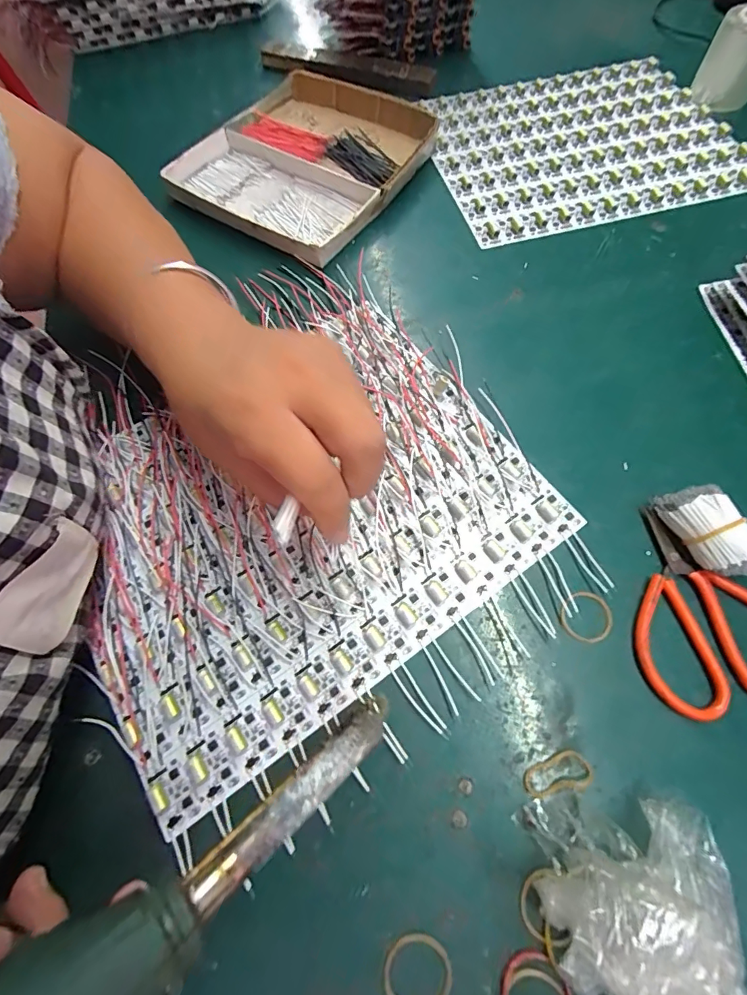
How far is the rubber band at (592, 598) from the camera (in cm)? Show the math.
Edges: (559, 617), (612, 617)
Physical span: about 3.1 cm
Apparent span = 612 - 559 = 53 px
Focal length: about 440 px
Depth = focal length * physical span / apparent span = 440 * 3.1 / 53 = 25.7 cm
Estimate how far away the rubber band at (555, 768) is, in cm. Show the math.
Edges: (522, 781), (592, 768)
Physical span: about 3.6 cm
Apparent span = sqrt((592 - 522)^2 + (781 - 768)^2) = 71 px
Depth = focal length * physical span / apparent span = 440 * 3.6 / 71 = 22.3 cm
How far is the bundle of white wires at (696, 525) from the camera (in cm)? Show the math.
Edges: (648, 519), (746, 519)
Physical span: about 5.8 cm
Apparent span = 746 - 648 = 98 px
Depth = focal length * physical span / apparent span = 440 * 5.8 / 98 = 26.0 cm
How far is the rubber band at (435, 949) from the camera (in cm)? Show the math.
Edges: (382, 969), (452, 969)
Physical span: about 3.1 cm
Apparent span = 452 - 382 = 70 px
Depth = focal length * physical span / apparent span = 440 * 3.1 / 70 = 19.5 cm
